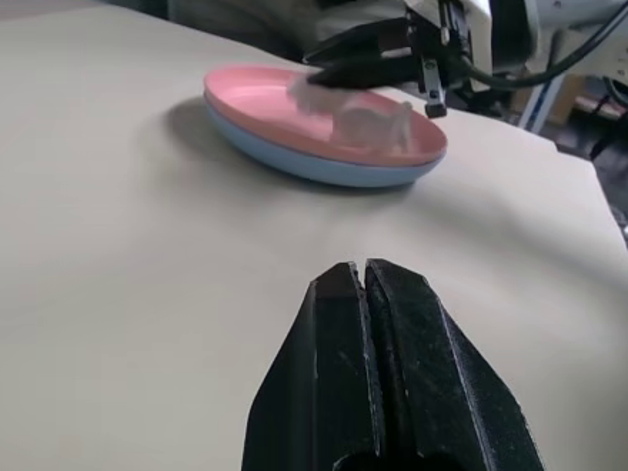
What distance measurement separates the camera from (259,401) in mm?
68

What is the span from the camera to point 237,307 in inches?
10.08

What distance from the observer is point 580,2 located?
33.5 centimetres

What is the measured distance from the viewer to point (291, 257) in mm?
300

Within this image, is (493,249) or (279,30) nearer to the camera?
(493,249)

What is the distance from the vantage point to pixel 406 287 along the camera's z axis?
0.081 metres

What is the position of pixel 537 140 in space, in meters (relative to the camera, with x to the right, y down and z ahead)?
(0.258, -0.110, 0.649)

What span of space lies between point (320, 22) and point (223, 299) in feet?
2.132

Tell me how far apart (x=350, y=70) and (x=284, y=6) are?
464 mm

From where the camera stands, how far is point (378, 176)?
0.376 metres

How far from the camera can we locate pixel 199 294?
0.258m

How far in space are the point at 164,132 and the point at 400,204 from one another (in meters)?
0.174

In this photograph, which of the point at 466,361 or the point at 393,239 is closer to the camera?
the point at 466,361

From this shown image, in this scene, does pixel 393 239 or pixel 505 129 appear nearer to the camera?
pixel 393 239

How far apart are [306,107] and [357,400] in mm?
415

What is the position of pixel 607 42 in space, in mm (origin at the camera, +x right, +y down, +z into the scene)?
(179, -118, 340)

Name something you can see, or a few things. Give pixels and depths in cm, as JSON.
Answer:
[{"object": "blue plate", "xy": [301, 159], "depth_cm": 36.0}, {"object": "pink plate", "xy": [281, 104], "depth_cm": 47.8}]

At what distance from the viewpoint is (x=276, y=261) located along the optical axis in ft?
0.965
